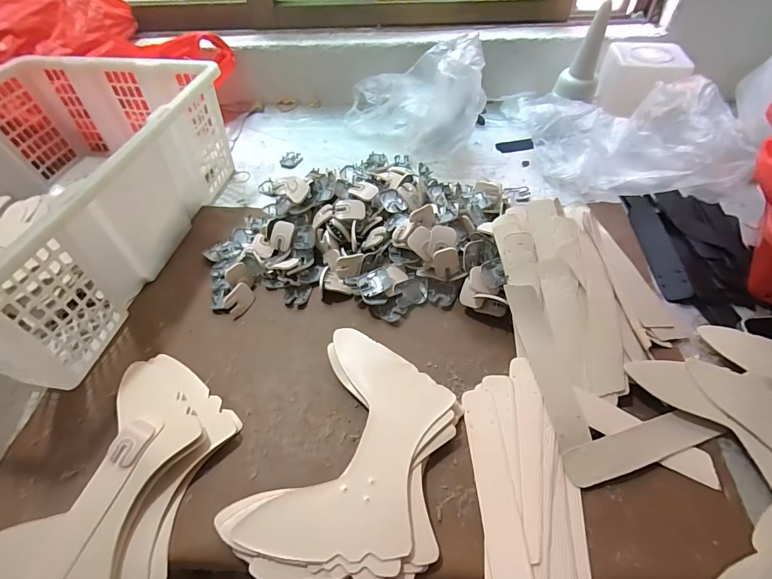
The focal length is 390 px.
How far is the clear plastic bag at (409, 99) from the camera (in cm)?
67.3
